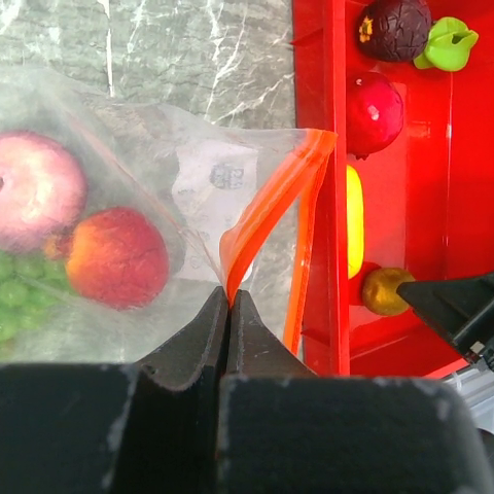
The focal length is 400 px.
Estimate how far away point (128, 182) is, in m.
0.303
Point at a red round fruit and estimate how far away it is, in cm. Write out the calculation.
Location: (374, 103)
Edge pixels: (375, 72), (375, 151)
Span in pixels = 151 - 72 = 79 px
Actual span ≈ 7.1 cm
Distance = focal length · actual span / span in pixels = 400 · 7.1 / 79 = 35.9 cm
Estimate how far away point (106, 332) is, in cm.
32.6
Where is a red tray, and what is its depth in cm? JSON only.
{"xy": [435, 187], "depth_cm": 52.7}
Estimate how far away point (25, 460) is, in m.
0.029
